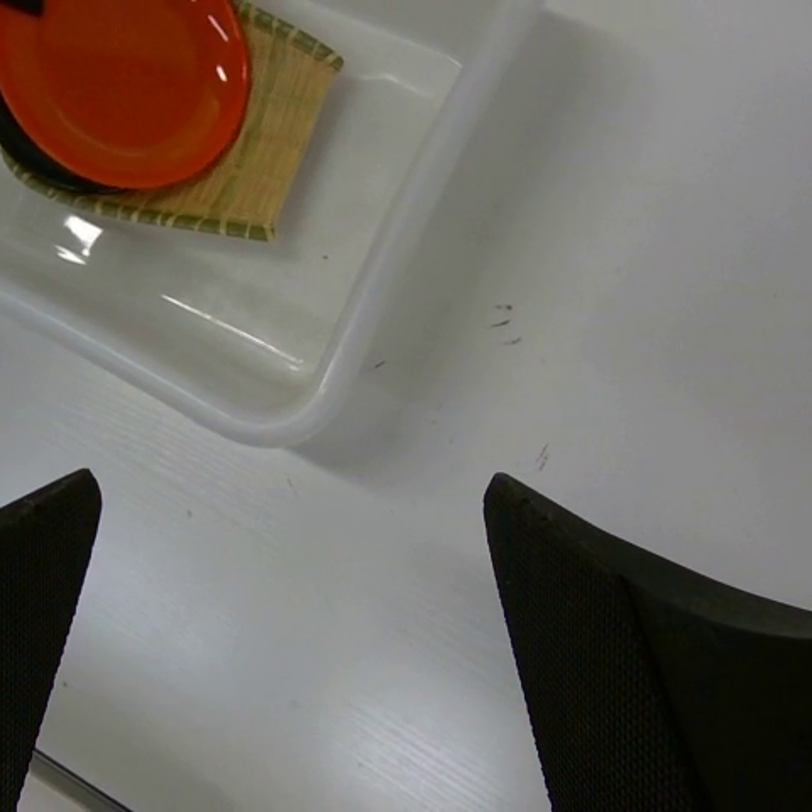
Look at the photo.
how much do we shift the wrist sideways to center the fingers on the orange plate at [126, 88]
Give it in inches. 4.6in left
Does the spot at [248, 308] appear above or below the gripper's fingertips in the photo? above
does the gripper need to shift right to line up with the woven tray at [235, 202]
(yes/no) no
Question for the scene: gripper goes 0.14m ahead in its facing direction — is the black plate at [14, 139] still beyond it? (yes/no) yes
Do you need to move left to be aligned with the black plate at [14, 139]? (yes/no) yes
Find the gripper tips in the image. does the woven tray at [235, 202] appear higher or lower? higher
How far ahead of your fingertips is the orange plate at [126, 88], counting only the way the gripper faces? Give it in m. 0.336m
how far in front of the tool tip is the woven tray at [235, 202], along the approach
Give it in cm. 28.2cm
